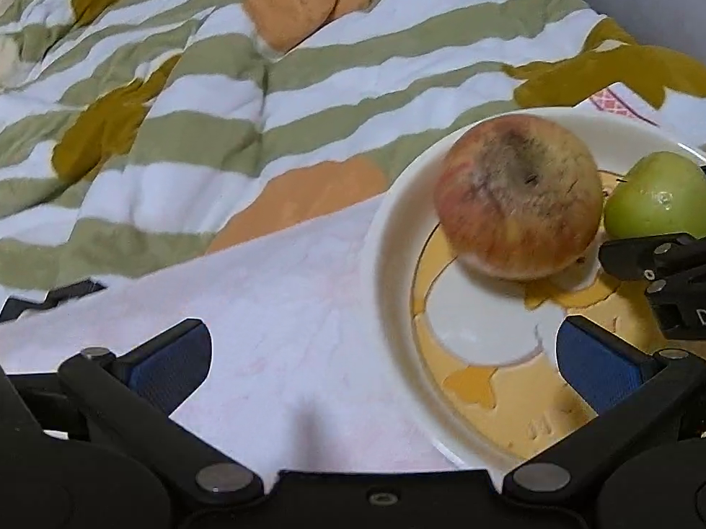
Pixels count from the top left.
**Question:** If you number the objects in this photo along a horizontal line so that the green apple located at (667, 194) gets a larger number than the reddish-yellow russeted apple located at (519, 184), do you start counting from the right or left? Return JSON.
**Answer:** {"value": "left"}

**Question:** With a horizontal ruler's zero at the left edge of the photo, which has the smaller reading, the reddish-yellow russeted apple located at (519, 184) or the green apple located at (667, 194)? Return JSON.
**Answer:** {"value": "the reddish-yellow russeted apple"}

